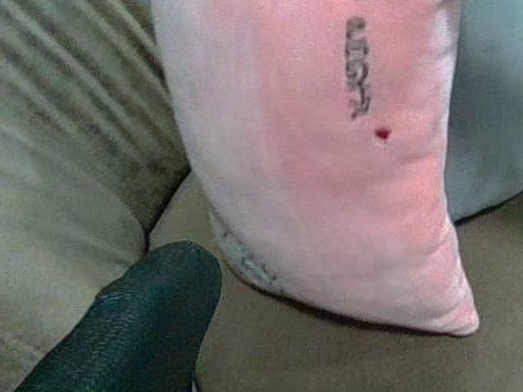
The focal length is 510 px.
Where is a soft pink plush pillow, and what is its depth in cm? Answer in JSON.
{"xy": [307, 43], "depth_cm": 28.9}
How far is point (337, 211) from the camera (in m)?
0.36
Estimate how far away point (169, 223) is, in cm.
63.1
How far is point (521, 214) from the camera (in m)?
0.56
